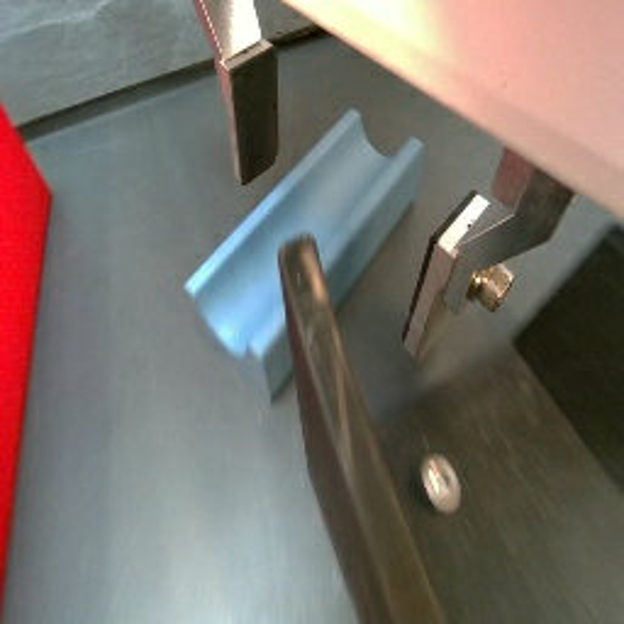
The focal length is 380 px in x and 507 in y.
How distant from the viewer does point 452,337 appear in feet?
0.461

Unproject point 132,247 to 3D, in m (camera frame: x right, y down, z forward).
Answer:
(-0.080, -0.023, 0.177)

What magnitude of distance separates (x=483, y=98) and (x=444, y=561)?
0.279 ft

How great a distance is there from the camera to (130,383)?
0.142 metres

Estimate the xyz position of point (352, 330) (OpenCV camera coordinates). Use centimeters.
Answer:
(1.8, 0.4, 14.6)

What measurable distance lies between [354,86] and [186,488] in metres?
0.190

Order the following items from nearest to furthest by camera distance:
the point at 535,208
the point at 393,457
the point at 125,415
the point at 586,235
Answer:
the point at 535,208
the point at 393,457
the point at 125,415
the point at 586,235

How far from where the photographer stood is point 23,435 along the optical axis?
0.443 feet

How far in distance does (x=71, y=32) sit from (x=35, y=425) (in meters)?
0.181

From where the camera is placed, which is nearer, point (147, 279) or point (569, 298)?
point (569, 298)

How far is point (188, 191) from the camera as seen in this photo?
19.2 cm

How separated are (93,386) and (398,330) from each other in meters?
0.116

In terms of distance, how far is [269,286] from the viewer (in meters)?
0.142

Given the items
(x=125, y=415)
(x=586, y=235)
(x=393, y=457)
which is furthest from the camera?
(x=586, y=235)

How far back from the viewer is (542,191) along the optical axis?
90mm

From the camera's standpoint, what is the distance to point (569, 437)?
113 millimetres

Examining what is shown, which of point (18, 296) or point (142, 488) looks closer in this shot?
point (142, 488)

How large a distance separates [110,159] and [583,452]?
0.235m

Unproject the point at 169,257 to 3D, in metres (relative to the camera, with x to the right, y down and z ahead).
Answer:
(-0.061, -0.019, 0.172)

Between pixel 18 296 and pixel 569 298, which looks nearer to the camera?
pixel 569 298

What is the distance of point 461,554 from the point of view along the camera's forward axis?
0.101m

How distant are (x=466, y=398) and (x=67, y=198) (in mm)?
203

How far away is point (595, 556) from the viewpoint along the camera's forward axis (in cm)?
9.8
